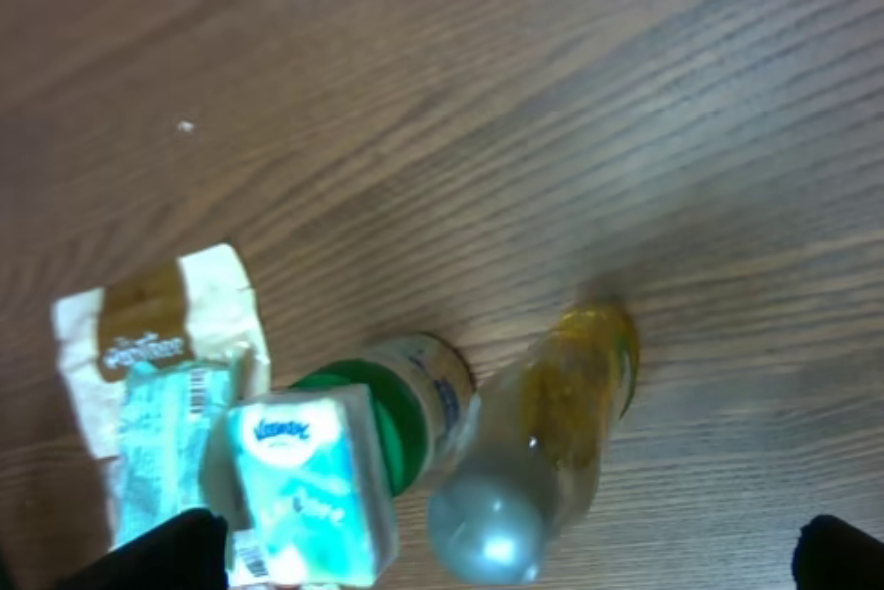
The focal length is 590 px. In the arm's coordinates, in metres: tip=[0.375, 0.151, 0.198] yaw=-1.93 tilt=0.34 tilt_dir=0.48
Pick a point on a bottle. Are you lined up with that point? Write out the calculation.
Bottle: pixel (517, 492)
Where the gripper would land: (636, 316)
Gap right in the picture ~ -0.013 m
Gap up in the picture ~ -0.014 m
Picture right, in the arm's axes = (cos(yaw), sin(yaw)) = (cos(-1.93), sin(-1.93)) = (-0.352, -0.936)
Picture up, in the arm's axes = (-sin(yaw), cos(yaw)) = (0.936, -0.352)
Move = gap right * picture right + gap up * picture up = -0.013 * (-0.352, -0.936) + (-0.014) * (0.936, -0.352) = (-0.009, 0.017) m
Goal = tip + move = (0.375, 0.151) + (-0.009, 0.017) = (0.366, 0.168) m
Distance to move = sqrt((-0.009)**2 + 0.017**2) = 0.019 m
Lined up (within 0.02 m)? 0.019 < 0.02, so yes
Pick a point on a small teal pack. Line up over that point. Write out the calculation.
Small teal pack: pixel (302, 435)
Where the gripper would land: (636, 316)
Gap right in the picture ~ -0.111 m
Gap up in the picture ~ -0.031 m
Picture right, in the arm's axes = (cos(yaw), sin(yaw)) = (cos(-1.93), sin(-1.93)) = (-0.352, -0.936)
Picture up, in the arm's axes = (-sin(yaw), cos(yaw)) = (0.936, -0.352)
Move = gap right * picture right + gap up * picture up = -0.111 * (-0.352, -0.936) + (-0.031) * (0.936, -0.352) = (0.010, 0.115) m
Goal = tip + move = (0.375, 0.151) + (0.010, 0.115) = (0.385, 0.266) m
Distance to move = sqrt(0.010**2 + 0.115**2) = 0.115 m
Already lined up (within 0.02 m)? 0.115 >= 0.02, so no
